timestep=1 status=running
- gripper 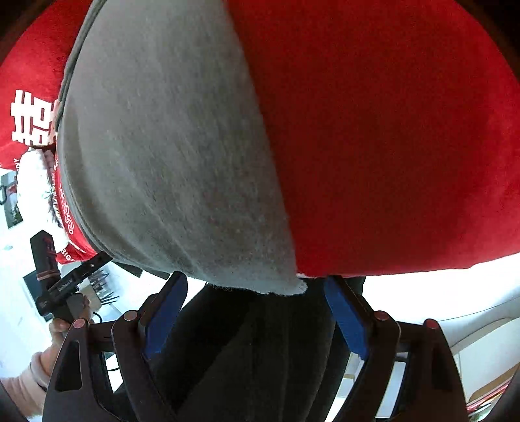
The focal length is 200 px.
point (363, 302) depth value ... 8.2 cm
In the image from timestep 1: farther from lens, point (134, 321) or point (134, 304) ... point (134, 304)
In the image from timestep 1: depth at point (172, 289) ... 10.1 cm
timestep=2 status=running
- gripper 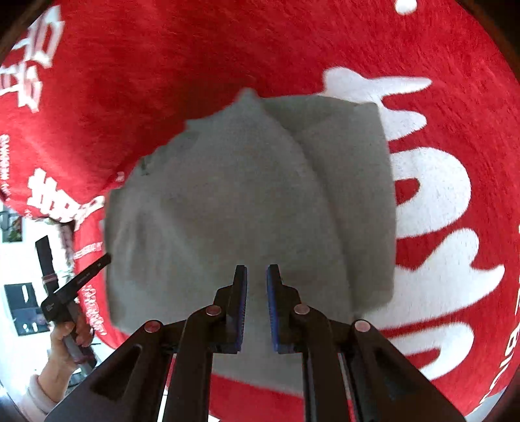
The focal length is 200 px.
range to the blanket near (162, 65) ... 13.2 cm
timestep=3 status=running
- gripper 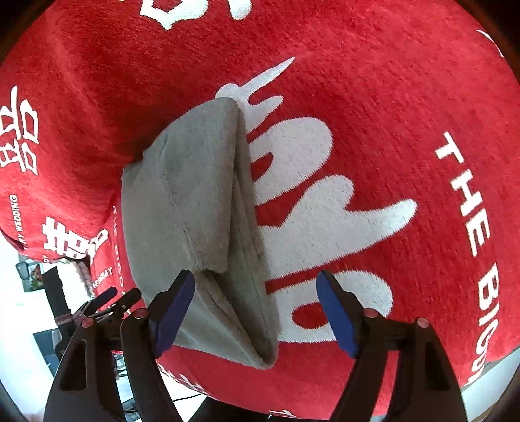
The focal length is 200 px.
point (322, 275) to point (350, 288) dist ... 5.5 cm
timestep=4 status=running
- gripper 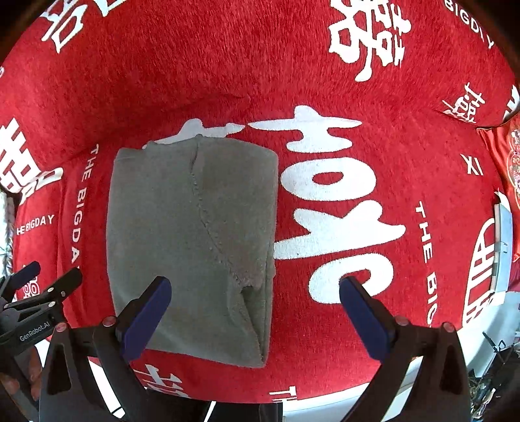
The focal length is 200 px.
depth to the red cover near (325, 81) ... 24.9 cm
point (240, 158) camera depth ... 23.9 cm
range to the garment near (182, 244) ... 21.8 cm
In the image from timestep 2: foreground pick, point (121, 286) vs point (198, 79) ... point (198, 79)
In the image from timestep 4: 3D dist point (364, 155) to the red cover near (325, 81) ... 13.8 cm
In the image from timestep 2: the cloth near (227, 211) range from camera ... 17.6 cm
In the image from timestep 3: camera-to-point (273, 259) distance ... 17.6 cm
